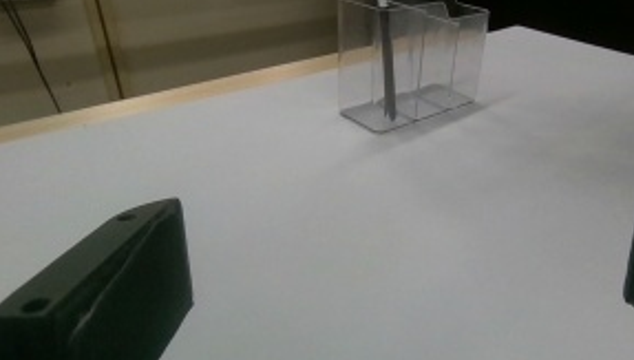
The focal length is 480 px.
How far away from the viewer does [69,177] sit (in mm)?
348

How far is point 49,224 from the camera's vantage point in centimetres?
30.1

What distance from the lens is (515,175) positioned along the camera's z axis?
336 mm

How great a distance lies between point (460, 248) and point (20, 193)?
0.931 ft

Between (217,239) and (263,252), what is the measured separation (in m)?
0.031

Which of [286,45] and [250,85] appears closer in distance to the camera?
[250,85]

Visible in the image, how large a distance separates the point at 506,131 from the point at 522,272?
18.0cm

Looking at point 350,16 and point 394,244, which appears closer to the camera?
point 394,244

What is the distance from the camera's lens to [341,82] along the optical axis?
0.413 meters

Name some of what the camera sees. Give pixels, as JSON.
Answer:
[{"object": "clear container", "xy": [434, 54]}]

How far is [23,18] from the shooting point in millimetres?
1282

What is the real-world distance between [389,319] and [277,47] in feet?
5.484

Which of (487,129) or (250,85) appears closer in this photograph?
(487,129)

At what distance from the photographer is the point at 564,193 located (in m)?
0.314

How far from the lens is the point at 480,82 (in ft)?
1.625

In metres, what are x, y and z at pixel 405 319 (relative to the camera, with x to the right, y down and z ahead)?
(0.043, 0.067, 0.226)

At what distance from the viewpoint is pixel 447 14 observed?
43.5 centimetres

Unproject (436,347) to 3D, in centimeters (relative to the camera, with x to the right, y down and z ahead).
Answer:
(5.4, 7.6, 21.1)
